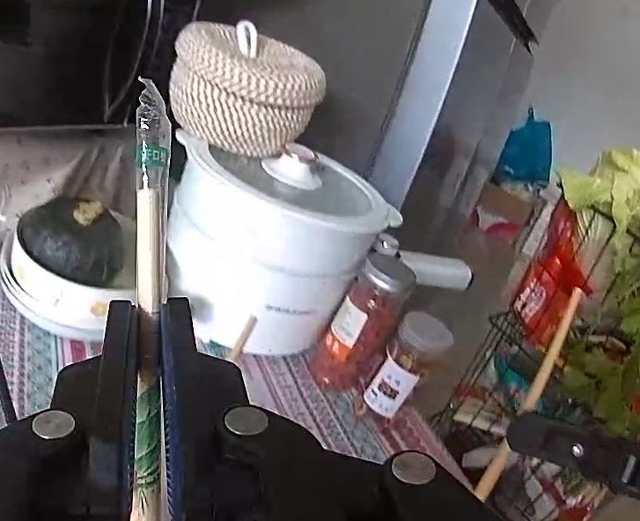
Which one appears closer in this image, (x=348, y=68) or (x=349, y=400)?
(x=349, y=400)

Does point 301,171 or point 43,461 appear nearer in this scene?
point 43,461

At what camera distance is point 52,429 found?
74 mm

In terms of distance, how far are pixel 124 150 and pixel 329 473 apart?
779mm

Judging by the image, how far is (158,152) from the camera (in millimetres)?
144

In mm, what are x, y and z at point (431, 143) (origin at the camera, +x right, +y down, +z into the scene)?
(175, -168, 799)

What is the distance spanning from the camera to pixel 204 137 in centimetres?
55.7

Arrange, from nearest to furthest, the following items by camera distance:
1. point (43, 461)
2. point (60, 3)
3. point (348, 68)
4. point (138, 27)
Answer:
point (43, 461) → point (60, 3) → point (138, 27) → point (348, 68)

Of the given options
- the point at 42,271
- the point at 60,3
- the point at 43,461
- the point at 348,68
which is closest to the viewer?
the point at 43,461

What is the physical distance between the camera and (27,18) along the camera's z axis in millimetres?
480

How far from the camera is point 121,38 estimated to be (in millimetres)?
610

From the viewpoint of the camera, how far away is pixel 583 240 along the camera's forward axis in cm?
61.1

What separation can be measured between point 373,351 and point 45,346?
33.3 cm

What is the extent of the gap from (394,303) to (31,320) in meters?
0.359

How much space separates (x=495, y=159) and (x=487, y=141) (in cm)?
33.1

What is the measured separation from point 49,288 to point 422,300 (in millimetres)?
888

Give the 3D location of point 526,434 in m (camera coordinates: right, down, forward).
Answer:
(0.105, 0.084, 0.241)

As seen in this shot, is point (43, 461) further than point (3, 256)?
No

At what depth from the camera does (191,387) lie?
3.63 inches

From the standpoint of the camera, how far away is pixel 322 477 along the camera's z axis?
7.6cm

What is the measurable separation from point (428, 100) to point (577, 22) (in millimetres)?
2533

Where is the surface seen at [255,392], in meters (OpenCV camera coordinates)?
(-0.060, 0.135, 0.541)

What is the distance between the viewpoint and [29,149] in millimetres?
617
